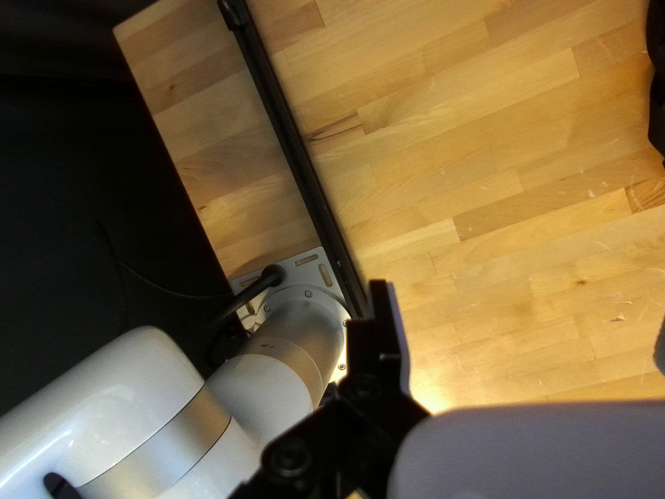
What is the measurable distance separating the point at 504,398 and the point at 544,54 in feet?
1.186

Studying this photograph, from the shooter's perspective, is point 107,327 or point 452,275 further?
point 107,327

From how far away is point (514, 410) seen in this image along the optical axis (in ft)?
0.261

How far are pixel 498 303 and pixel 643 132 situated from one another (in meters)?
0.211

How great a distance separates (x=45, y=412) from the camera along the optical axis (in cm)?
26.4

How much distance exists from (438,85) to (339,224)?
0.175m

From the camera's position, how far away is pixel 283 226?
1.832 feet

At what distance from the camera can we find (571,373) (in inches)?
20.69

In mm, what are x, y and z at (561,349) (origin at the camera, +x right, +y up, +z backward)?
(245, -107, -522)

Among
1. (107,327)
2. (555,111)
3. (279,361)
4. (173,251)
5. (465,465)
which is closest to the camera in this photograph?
(465,465)

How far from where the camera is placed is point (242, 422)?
33.9 centimetres

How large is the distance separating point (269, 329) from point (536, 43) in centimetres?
36.6

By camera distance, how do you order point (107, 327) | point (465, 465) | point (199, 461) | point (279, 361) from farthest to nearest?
point (107, 327) → point (279, 361) → point (199, 461) → point (465, 465)

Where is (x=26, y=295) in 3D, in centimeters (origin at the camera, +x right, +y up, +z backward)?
(-44.9, -6.8, -71.2)

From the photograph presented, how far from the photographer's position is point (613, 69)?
17.77 inches

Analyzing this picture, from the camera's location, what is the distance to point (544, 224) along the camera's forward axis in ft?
1.627

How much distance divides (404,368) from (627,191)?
45.5 centimetres

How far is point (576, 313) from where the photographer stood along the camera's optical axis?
0.510 meters

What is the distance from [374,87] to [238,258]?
246 millimetres

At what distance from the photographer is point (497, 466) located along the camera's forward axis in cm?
7.1

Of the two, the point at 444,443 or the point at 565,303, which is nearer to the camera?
the point at 444,443

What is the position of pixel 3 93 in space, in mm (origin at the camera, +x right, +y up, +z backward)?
(-519, 246, -774)
